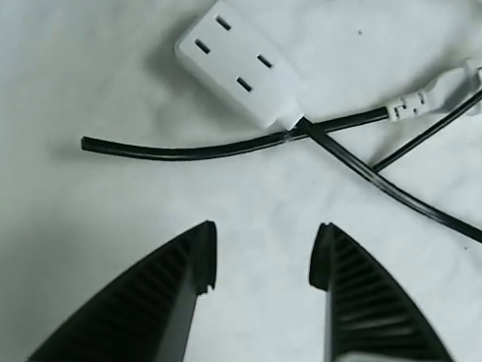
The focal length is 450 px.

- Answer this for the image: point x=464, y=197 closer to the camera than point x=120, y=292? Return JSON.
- {"estimate": false}
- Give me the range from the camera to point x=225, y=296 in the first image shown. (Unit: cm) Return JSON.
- {"estimate_cm": 19.4}
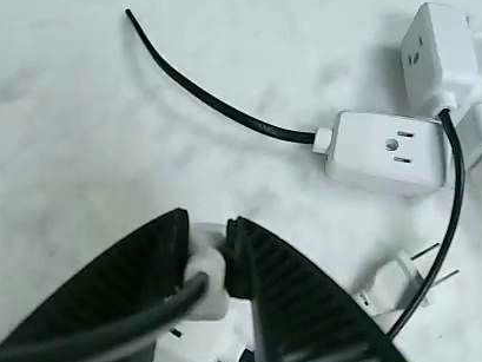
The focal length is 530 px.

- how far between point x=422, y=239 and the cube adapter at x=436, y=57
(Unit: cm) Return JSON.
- {"estimate_cm": 7.8}
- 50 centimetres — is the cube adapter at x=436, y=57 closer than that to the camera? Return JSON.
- {"estimate": true}
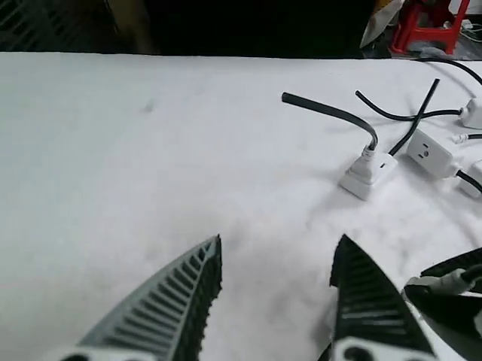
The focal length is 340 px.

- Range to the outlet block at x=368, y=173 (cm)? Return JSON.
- {"estimate_cm": 27.4}
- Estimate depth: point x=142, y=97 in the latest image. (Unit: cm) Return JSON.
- {"estimate_cm": 34.7}
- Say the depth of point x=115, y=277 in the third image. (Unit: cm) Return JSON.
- {"estimate_cm": 23.9}
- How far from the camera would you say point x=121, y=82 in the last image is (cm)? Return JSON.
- {"estimate_cm": 36.1}
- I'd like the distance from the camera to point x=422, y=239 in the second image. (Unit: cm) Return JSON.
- {"estimate_cm": 23.4}
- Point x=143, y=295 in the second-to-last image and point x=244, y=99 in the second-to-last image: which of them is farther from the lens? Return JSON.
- {"estimate": "point x=244, y=99 in the second-to-last image"}
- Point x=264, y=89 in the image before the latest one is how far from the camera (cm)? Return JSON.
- {"estimate_cm": 26.5}
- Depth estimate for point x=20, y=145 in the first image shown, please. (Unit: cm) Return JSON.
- {"estimate_cm": 18.9}
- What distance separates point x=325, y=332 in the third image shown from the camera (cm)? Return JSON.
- {"estimate_cm": 21.8}
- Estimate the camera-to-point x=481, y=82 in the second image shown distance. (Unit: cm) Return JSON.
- {"estimate_cm": 25.7}
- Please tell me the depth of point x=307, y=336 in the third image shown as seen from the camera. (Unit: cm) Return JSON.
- {"estimate_cm": 21.6}
